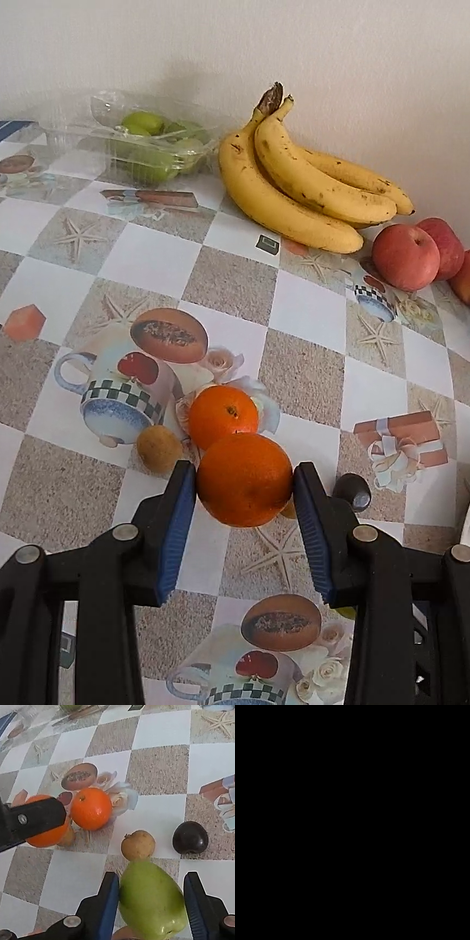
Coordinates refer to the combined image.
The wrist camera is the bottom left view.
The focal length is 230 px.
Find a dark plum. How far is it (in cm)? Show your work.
Pixel: (190, 838)
Endpoints: (172, 838), (208, 837)
Apparent size = √((208 − 172)² + (838 − 837)²) = 36 px
True size ≈ 2.7 cm
Depth = focal length × true size / apparent size = 230 × 2.7 / 36 = 17.2 cm
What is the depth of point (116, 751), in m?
0.261
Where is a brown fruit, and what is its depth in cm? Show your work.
Pixel: (138, 846)
Endpoints: (120, 847), (155, 843)
Apparent size = √((155 − 120)² + (847 − 843)²) = 35 px
True size ≈ 2.7 cm
Depth = focal length × true size / apparent size = 230 × 2.7 / 35 = 17.7 cm
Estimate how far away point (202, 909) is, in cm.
8.6
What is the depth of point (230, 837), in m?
0.174
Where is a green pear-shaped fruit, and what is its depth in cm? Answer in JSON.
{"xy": [152, 901], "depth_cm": 11.0}
